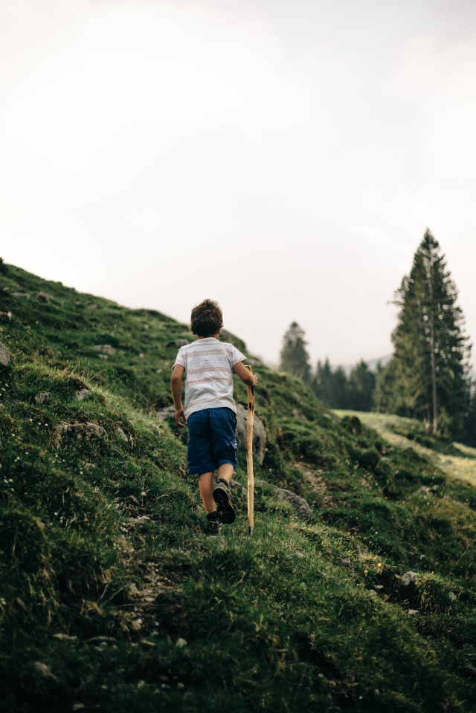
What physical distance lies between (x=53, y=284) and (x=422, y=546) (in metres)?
16.7

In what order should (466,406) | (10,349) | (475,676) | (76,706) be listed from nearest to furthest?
(76,706)
(475,676)
(10,349)
(466,406)

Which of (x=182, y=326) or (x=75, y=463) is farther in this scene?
(x=182, y=326)

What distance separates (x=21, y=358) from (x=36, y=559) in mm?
4842

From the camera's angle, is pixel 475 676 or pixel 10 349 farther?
pixel 10 349

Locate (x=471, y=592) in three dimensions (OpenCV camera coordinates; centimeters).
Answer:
(349, 354, 599)

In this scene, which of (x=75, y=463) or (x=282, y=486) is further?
(x=282, y=486)

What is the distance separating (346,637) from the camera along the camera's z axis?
12.8 feet

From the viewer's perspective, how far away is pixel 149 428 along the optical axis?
7.49 metres

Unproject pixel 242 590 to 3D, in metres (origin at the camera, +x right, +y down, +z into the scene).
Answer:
(0.05, 2.34, 3.99)

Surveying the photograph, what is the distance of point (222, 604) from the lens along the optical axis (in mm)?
3771

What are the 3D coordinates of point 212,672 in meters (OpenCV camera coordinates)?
(-0.20, 2.49, 3.15)

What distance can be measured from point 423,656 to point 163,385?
8009 millimetres

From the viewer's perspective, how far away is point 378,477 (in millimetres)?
11281

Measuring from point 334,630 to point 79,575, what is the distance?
2529mm

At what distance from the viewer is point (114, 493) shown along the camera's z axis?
5.34 m

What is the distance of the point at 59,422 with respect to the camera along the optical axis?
580 cm

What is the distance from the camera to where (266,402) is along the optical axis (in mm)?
13531

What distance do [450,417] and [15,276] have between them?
125 feet

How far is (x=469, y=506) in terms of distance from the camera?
36.9 feet

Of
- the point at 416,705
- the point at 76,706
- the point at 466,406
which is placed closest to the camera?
the point at 76,706

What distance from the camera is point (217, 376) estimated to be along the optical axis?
5.21 metres

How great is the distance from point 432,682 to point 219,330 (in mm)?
4419
